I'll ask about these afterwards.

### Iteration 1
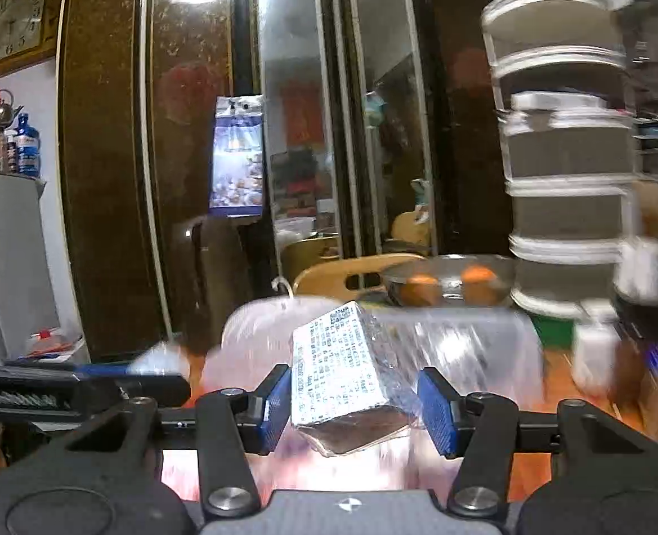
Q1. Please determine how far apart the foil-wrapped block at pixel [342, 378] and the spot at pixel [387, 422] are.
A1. The distance is about 19 millimeters.


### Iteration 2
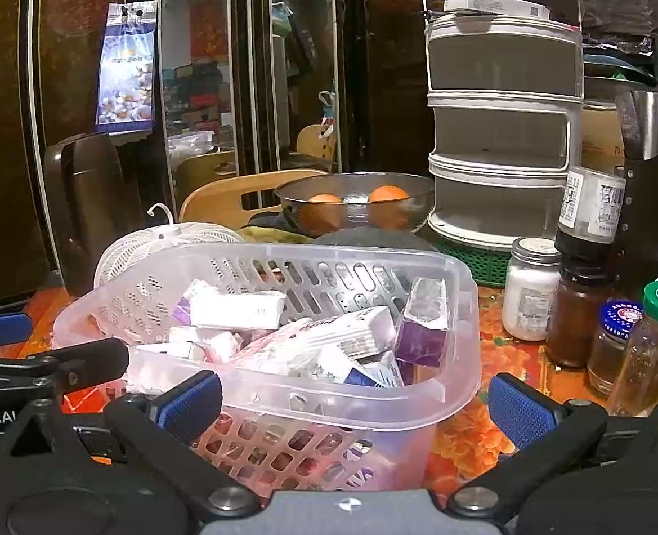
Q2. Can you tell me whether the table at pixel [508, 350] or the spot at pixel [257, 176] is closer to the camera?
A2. The closer one is the table at pixel [508, 350].

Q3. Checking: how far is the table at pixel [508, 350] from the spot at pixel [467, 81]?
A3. That's roughly 347 millimeters.

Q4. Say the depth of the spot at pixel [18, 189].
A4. 939 millimeters, roughly.

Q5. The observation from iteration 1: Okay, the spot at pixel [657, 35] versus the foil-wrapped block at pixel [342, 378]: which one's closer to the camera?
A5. The foil-wrapped block at pixel [342, 378].

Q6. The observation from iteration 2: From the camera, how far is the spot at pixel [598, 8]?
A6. Somewhere near 689 millimeters.

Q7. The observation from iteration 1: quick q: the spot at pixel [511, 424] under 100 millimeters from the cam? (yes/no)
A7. Yes.

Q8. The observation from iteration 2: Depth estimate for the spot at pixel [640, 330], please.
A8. About 217 millimeters from the camera.

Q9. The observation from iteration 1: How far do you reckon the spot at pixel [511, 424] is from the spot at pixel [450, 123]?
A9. 1397 millimeters

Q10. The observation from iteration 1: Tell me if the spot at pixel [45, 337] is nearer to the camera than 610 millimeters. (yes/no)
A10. No.

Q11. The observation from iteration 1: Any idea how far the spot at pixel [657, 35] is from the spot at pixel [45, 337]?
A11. 2082 millimeters or so.

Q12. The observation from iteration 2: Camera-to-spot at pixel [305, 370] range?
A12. 249 millimeters from the camera.

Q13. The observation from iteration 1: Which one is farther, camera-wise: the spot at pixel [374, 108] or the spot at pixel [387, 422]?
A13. It would be the spot at pixel [374, 108].

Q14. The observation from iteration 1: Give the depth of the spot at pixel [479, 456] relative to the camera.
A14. 67 millimeters from the camera.

